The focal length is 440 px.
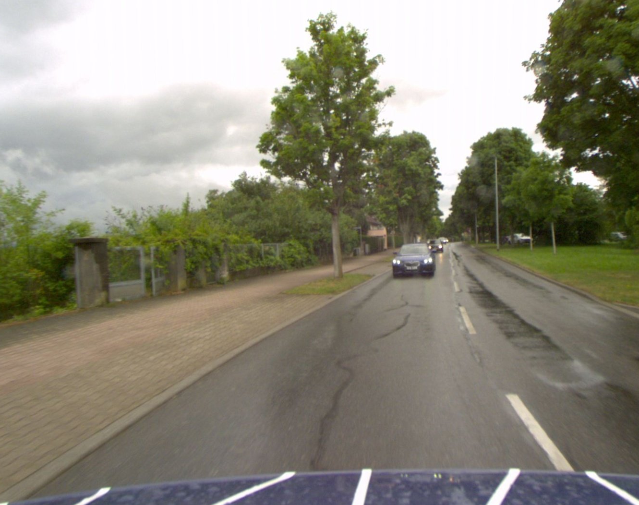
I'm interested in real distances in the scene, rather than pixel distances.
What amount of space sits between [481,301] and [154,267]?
9.03 meters

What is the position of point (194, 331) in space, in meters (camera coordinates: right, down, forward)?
(-2.24, 1.46, 8.41)

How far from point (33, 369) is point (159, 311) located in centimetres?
462

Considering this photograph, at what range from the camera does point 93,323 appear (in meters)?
9.40

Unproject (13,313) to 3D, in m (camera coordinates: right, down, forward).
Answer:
(-9.13, 1.83, 14.46)

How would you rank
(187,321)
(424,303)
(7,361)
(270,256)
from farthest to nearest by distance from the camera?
(270,256) → (424,303) → (187,321) → (7,361)

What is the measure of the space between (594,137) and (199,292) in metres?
12.6

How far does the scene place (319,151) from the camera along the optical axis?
14739 mm

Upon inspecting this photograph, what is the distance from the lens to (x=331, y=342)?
295 inches

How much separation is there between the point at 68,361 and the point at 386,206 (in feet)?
103

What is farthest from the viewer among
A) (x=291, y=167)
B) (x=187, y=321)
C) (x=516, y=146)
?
(x=516, y=146)

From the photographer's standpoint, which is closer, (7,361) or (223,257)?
(7,361)

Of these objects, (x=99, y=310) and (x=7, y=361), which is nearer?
(x=7, y=361)

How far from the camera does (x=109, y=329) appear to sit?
8.81 meters

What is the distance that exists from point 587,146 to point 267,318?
31.7 feet

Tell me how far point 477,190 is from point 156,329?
3892 cm

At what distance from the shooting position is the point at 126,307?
38.0 ft

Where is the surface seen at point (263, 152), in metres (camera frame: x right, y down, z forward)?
(-2.05, -3.94, 17.56)

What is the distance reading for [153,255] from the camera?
13013mm

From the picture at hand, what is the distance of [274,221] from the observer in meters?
25.4

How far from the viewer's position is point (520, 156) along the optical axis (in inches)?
1540

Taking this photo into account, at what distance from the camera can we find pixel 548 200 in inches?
1020

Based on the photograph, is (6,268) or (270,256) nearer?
(6,268)
